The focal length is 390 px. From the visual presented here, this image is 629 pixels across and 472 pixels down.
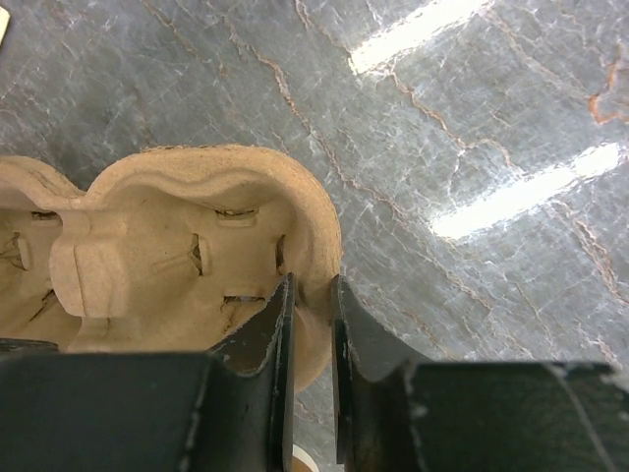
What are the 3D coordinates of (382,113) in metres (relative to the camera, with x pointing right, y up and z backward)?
(0.031, 0.061, -0.189)

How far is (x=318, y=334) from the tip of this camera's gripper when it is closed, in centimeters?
2.1

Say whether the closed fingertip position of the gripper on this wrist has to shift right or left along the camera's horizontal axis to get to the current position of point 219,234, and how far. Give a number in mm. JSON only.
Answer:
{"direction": "left", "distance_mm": 47}

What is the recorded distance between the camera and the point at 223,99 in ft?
0.65

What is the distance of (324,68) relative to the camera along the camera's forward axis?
0.615 ft

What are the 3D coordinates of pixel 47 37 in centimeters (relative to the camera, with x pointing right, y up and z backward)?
(-14.3, 10.4, -20.0)

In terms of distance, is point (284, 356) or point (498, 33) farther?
point (498, 33)

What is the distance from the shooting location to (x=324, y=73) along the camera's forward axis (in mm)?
188

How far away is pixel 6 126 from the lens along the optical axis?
0.21 m

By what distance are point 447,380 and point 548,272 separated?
198mm

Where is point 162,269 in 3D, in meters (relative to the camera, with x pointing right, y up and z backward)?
(-0.072, -0.015, -0.175)

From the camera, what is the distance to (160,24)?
0.19 metres

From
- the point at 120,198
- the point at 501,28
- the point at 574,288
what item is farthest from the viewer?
the point at 574,288

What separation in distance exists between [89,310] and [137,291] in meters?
0.02

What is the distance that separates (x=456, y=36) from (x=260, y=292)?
0.15 metres

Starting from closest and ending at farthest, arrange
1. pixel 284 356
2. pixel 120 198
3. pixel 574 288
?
pixel 284 356 → pixel 120 198 → pixel 574 288

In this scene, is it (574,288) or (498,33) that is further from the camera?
(574,288)

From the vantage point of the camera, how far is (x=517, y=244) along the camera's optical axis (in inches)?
7.76

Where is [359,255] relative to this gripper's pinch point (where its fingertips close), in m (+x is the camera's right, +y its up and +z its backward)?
(0.023, 0.009, -0.059)

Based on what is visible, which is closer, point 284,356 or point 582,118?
point 284,356

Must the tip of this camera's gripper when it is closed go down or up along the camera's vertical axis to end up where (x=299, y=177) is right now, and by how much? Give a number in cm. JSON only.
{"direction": "up", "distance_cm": 4.0}

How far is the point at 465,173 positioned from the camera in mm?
192

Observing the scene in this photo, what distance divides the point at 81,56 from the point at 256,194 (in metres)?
0.13

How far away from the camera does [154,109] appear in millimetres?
202

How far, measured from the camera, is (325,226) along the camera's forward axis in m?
0.14

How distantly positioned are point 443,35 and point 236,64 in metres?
0.10

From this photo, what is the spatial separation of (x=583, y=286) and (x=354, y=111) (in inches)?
5.86
